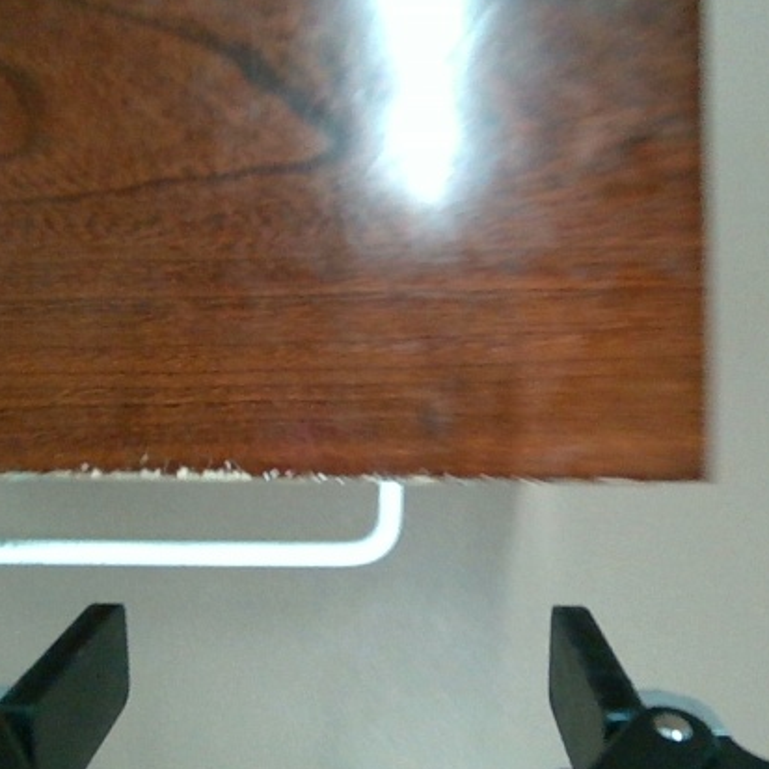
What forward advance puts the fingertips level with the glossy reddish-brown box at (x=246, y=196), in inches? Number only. 2.2
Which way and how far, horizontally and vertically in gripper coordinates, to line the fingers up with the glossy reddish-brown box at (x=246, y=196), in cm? left 3.0; up 10.9
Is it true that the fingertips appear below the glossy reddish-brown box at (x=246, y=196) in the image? yes
